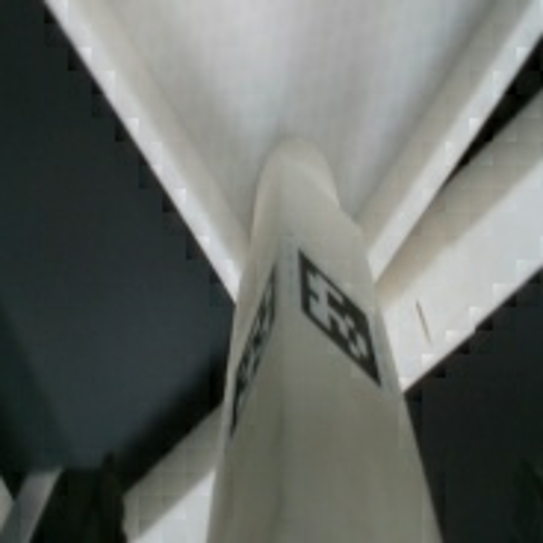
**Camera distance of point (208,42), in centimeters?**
approx. 17.7 cm

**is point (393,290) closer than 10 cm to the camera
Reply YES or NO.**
NO

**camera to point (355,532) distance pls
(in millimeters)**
approx. 65 mm

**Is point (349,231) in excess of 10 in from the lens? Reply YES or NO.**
NO

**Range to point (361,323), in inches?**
approx. 4.3 in

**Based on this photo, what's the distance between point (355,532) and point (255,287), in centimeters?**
approx. 6.5 cm

